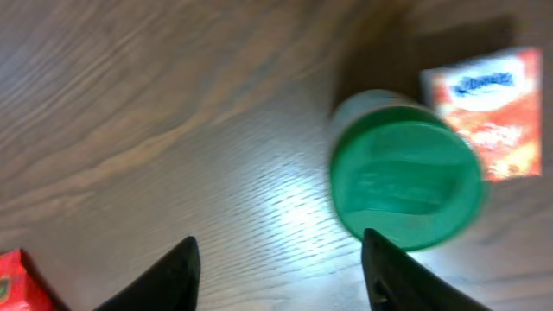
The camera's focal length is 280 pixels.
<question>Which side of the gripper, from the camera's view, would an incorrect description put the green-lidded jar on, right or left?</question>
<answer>left</answer>
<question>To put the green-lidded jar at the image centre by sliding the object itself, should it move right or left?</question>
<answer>left</answer>
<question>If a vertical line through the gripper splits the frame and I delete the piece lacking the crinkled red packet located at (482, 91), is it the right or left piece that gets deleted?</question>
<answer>left</answer>
